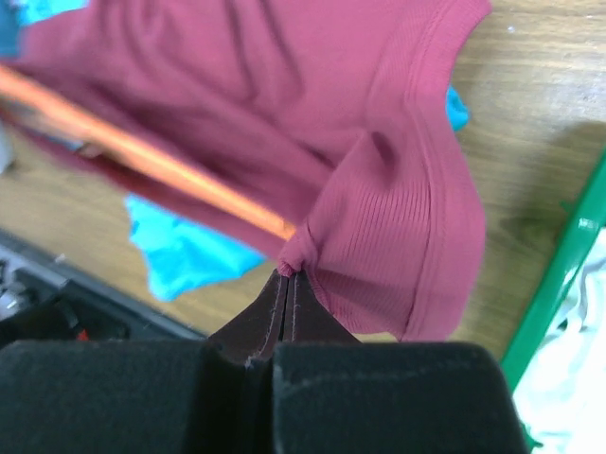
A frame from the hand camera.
### I want to know how far the surface at x=56, y=41 is from the camera.
10.3 inches

### Depth-wise, the surface at x=136, y=220 or the surface at x=145, y=337: which comes first?
the surface at x=136, y=220

### How much greater is the camera distance to the surface at x=151, y=41 than to the surface at x=370, y=357?
7.7 inches

### depth of the surface at x=265, y=40
8.2 inches

### What's the z-distance of the surface at x=143, y=34 from the camera?
9.1 inches

